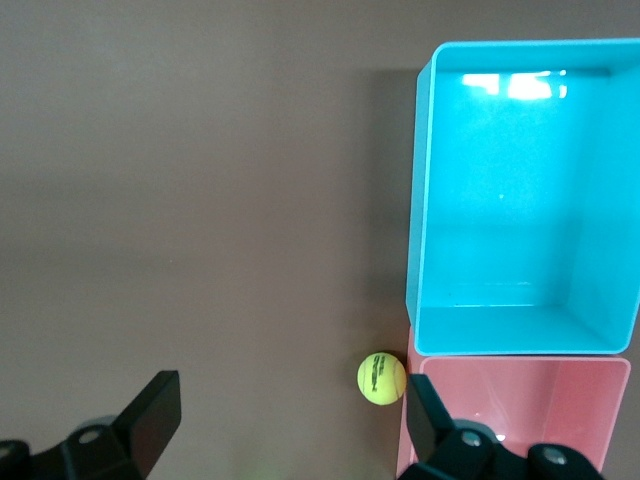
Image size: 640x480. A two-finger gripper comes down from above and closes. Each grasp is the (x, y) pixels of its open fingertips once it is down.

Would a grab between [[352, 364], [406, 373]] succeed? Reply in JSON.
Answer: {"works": true}

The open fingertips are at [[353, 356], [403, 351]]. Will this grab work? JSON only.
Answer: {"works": false, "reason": "slips"}

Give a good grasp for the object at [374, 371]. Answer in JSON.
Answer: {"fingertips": [[350, 378], [409, 367]]}

